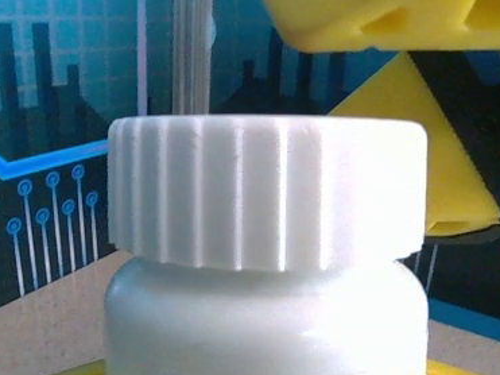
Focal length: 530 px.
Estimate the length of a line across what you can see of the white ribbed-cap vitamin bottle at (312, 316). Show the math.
Real span ≈ 3.8 cm
Opposite edges: (105, 316), (426, 316)
Span in the image = 426 − 105 = 321 px
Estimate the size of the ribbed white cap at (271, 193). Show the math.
Real span ≈ 3.7 cm
Opposite edges: (109, 191), (424, 195)
Span in the image = √((424 − 109)² + (195 − 191)²) = 315 px
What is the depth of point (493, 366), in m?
0.519
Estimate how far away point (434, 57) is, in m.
0.157
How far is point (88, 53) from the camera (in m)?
0.601
